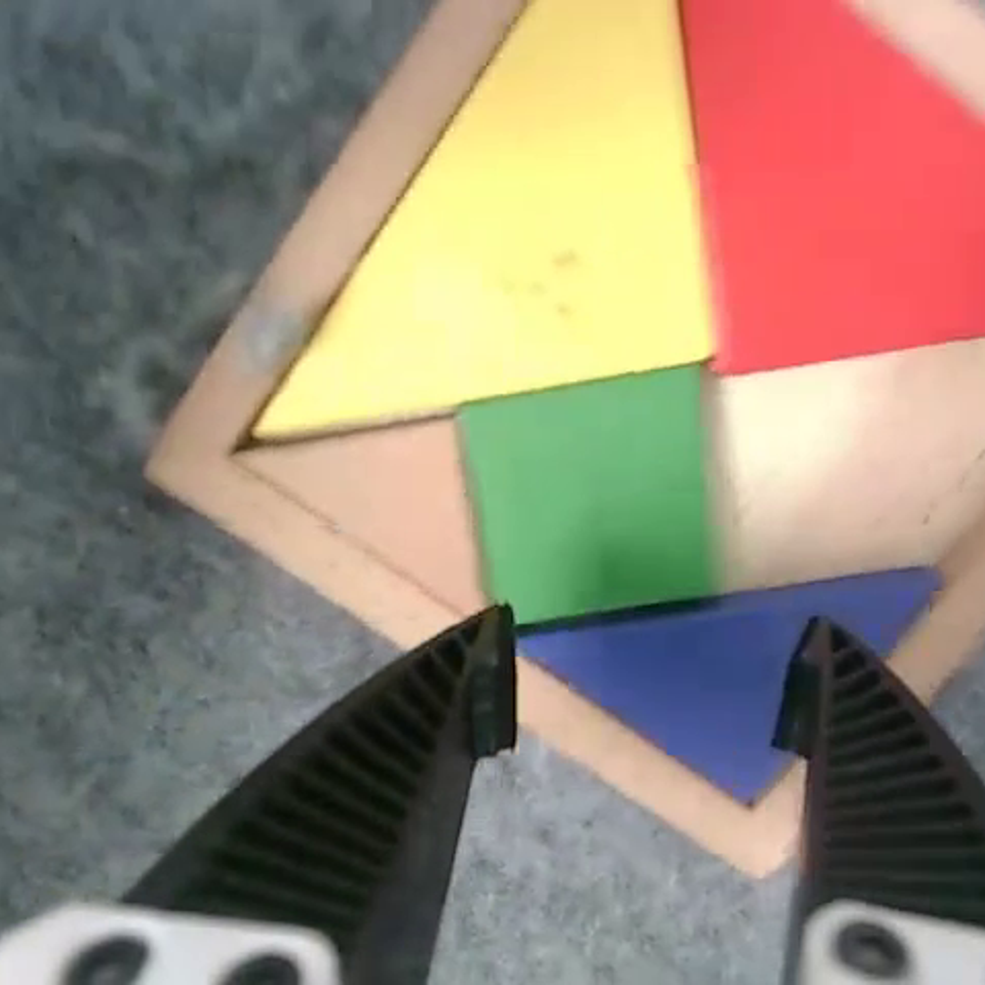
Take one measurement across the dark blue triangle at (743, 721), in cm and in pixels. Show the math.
True size ≈ 3.5 cm
Endpoints: (725, 596), (756, 801)
Size in pixels = √((756 − 725)² + (801 − 596)²) = 207 px
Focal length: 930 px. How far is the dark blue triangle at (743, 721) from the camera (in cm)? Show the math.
Distance from the camera = focal length × true size ÷ size in pixels = 930 × 3.5 ÷ 207 = 15.7 cm
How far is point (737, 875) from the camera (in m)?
0.168
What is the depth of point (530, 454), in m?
0.141
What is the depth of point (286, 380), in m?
0.141
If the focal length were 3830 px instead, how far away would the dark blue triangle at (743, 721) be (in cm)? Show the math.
Distance from the camera = focal length × true size ÷ size in pixels = 3830 × 3.5 ÷ 207 = 64.8 cm
